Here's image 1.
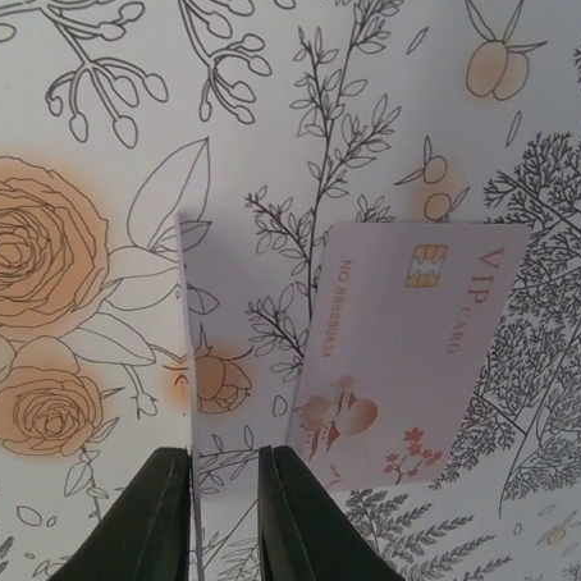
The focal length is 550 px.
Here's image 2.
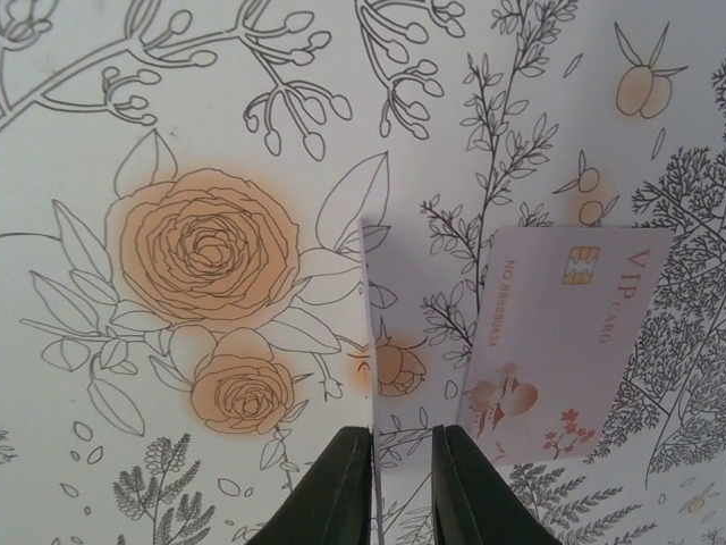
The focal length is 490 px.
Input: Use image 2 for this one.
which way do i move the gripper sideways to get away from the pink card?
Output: Left
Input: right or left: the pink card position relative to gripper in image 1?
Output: Right
